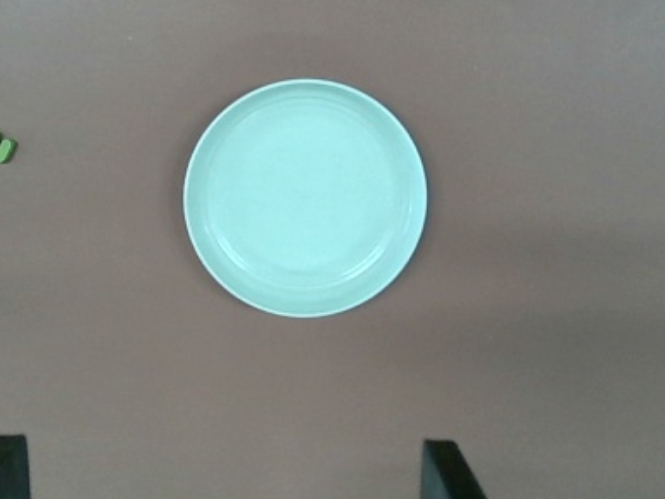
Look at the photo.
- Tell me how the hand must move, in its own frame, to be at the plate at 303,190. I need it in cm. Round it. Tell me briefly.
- 4 cm to the right, 3 cm up and 41 cm forward from the fingertips.
